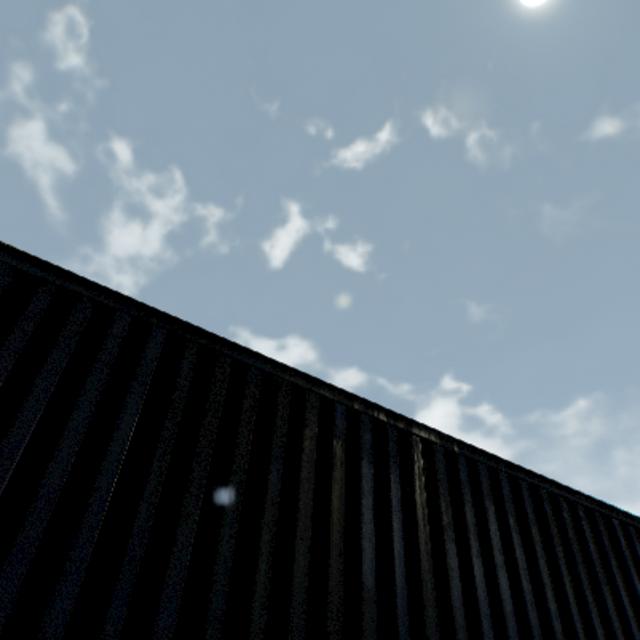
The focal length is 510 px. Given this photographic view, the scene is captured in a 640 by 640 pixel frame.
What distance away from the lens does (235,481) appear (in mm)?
3661

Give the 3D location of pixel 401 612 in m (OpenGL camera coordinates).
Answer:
(0.63, -2.24, -3.69)

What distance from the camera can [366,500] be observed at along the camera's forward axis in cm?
421

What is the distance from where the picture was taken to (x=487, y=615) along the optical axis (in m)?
4.11

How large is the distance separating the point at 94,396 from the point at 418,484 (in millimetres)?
2953

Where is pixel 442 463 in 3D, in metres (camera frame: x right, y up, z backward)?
(1.23, -1.46, -5.03)

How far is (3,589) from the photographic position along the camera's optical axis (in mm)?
2486

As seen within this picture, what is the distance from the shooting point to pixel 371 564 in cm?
382

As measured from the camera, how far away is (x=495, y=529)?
484cm

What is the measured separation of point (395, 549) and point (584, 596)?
2.35 meters

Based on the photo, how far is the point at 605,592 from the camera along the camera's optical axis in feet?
16.7

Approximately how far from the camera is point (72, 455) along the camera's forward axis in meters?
3.15

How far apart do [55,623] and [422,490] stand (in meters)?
3.20

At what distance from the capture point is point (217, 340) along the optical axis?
14.6 ft

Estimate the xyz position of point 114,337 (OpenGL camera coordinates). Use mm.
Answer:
(-1608, -153, -3915)
